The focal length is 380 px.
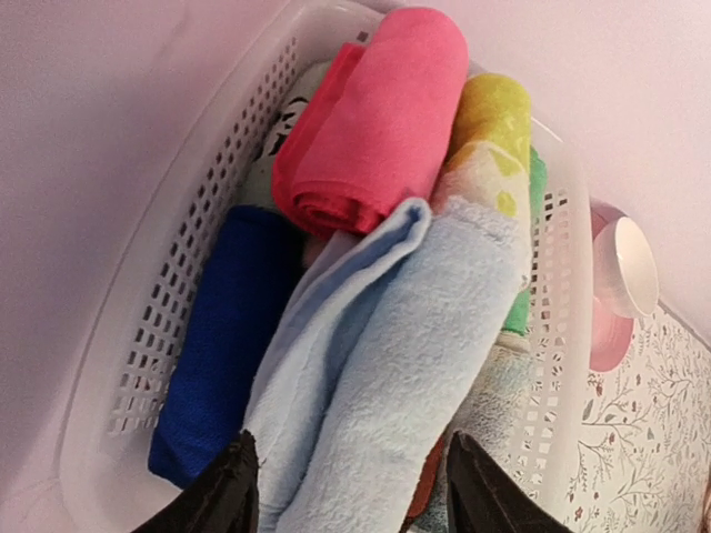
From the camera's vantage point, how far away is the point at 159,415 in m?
0.16

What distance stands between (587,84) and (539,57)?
4.9 centimetres

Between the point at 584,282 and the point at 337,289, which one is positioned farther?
the point at 584,282

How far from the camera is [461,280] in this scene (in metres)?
0.16

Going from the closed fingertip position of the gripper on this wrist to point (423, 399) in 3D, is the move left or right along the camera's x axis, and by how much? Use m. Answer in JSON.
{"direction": "right", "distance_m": 0.029}

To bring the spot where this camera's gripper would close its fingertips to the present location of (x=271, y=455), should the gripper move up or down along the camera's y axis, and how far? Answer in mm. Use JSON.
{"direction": "down", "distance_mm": 27}

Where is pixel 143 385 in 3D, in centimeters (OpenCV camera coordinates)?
(-9.7, 5.8, 15.2)

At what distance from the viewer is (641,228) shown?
37.8 centimetres

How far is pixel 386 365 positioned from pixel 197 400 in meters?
0.09

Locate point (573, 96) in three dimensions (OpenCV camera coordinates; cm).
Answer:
(19.1, -14.2, 26.7)

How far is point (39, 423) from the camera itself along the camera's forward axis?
92mm

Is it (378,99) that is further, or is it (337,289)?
(378,99)

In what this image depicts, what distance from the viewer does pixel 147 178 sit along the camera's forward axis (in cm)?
13.3

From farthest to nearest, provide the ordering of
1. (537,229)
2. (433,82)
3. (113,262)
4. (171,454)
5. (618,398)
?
(618,398) → (537,229) → (433,82) → (171,454) → (113,262)

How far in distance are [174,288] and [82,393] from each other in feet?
0.23

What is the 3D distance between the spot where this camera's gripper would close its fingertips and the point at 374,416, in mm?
50

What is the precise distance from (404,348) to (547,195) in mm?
216

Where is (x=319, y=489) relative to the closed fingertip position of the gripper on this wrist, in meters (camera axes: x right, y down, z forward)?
(-0.013, 0.038, 0.037)

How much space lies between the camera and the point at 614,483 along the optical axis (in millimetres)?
346

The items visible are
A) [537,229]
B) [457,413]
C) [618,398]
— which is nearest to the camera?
[457,413]

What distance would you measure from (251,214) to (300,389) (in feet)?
0.32

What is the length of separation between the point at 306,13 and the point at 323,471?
25.8cm

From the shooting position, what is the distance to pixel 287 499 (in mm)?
134

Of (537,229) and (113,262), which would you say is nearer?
(113,262)

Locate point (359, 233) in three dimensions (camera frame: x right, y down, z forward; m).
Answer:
(0.003, -0.013, 0.177)

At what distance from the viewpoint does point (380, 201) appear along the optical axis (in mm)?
164

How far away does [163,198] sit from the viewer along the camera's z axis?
0.15 metres
